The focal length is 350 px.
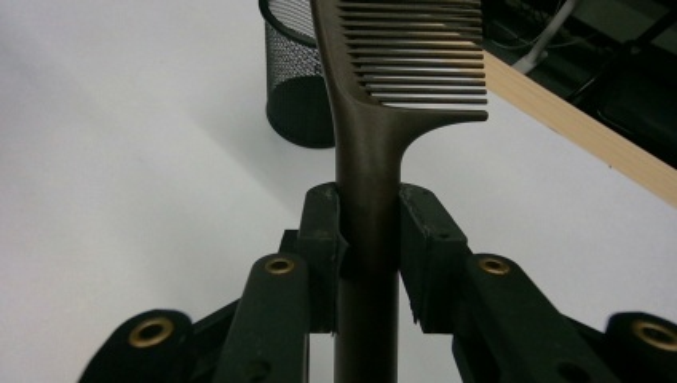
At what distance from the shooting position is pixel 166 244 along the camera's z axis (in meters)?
0.22

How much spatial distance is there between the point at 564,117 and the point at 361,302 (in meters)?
0.41

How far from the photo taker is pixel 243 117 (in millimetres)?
287

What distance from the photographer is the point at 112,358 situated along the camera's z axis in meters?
0.05

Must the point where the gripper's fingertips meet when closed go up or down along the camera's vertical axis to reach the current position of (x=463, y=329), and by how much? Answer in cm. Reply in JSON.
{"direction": "down", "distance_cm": 2.1}

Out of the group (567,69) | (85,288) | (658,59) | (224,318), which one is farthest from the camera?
(567,69)

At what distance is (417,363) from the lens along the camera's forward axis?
0.20 m

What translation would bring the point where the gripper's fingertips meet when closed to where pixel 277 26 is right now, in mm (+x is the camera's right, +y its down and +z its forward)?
(-44, -103, 90)

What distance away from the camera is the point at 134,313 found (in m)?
0.20

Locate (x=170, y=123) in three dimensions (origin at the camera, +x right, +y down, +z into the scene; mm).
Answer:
(-132, -53, 272)

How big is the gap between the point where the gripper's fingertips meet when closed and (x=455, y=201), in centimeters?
18.2

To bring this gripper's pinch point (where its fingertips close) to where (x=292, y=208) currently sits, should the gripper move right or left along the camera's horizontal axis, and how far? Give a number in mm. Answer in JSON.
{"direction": "left", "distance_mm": 41}

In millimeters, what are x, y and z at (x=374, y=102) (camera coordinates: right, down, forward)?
(8, -20, 80)

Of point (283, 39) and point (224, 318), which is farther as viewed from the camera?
point (283, 39)

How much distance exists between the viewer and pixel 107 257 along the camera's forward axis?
0.21 metres

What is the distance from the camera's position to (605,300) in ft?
0.81

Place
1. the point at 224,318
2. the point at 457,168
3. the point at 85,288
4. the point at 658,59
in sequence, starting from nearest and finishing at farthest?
the point at 224,318 → the point at 85,288 → the point at 457,168 → the point at 658,59

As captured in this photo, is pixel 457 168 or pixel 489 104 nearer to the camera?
pixel 457 168

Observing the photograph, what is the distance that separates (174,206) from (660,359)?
0.800 ft

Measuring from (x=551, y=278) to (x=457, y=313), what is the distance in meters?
0.22

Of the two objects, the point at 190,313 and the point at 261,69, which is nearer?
the point at 190,313

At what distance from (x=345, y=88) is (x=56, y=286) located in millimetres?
215

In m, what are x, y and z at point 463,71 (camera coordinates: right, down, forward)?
(0.030, -0.029, 0.083)

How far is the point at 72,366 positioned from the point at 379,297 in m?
0.19

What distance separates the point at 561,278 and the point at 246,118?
27.1 centimetres

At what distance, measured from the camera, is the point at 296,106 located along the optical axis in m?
0.25

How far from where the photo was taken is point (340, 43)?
0.269ft
